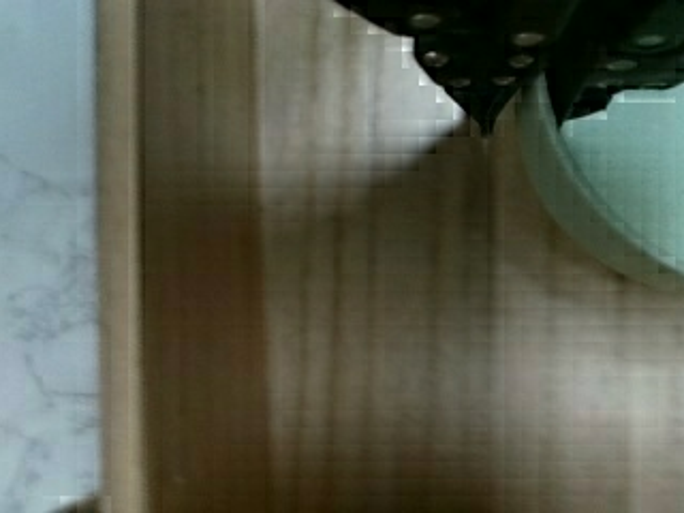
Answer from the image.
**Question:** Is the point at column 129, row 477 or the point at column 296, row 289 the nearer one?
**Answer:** The point at column 129, row 477.

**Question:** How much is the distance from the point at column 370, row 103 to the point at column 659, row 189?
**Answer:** 91 mm.

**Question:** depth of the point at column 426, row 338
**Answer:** 201 mm.

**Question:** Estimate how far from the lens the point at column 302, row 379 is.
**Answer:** 204 mm.

